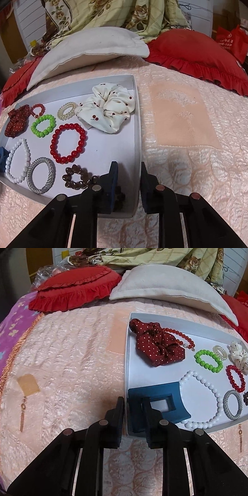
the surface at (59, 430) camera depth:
123 mm
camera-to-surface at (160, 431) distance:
70 mm
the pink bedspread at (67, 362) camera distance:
177 mm
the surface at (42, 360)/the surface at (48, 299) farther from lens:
the surface at (48, 299)
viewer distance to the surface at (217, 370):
168 mm
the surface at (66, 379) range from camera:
161 mm
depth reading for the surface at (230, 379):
160 mm
